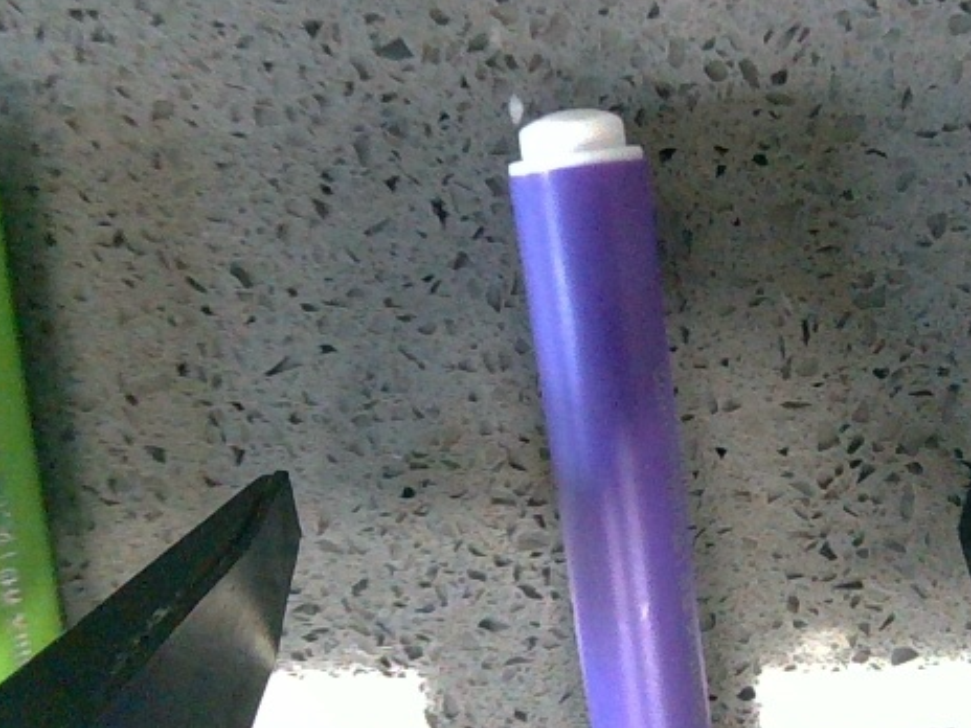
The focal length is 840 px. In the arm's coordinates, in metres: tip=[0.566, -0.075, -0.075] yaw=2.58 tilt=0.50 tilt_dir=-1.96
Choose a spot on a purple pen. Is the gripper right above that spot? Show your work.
Purple pen: pixel (616, 480)
Spot straight below the gripper: (614, 499)
Error right in the picture ≈ 0.000 m
Error up in the picture ≈ 0.004 m
Picture right, in the arm's axes = (cos(yaw), sin(yaw)) = (cos(2.58), sin(2.58)) = (-0.846, 0.533)
Picture up, in the arm's axes = (-sin(yaw), cos(yaw)) = (-0.533, -0.846)
Move = error right × picture right + error up × picture up = 0.000 × (-0.846, 0.533) + 0.004 × (-0.533, -0.846) = (-0.002, -0.003) m
New position = tip + move = (0.566, -0.075) + (-0.002, -0.003) = (0.564, -0.078) m
Distance to move = √((-0.002)² + (-0.003)²) = 0.004 m
Lined up (within 0.02 m)? 0.004 < 0.02, so yes
